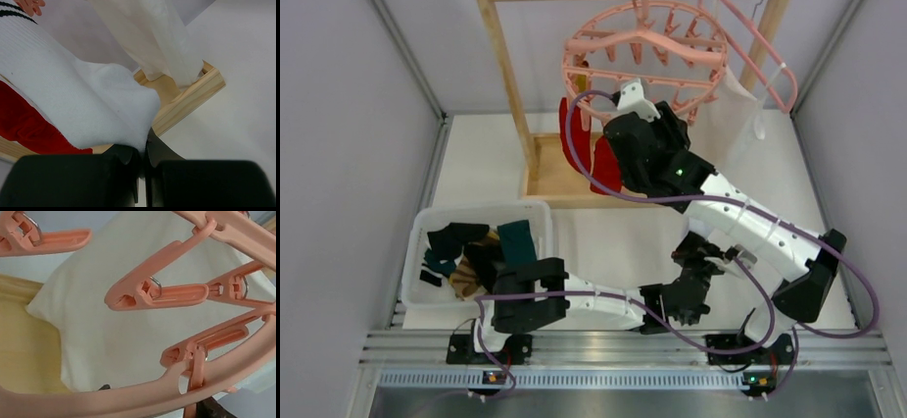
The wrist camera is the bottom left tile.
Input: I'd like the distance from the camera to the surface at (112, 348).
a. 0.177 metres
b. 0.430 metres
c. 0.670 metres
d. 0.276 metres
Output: b
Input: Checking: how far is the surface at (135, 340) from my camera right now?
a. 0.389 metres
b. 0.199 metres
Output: a
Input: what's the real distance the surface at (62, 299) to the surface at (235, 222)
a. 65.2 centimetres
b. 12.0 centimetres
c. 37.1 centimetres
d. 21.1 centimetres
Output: c
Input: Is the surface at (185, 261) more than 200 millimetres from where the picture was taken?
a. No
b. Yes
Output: b
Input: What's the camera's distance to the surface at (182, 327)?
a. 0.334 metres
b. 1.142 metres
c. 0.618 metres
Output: a
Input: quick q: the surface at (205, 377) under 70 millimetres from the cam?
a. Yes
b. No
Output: b
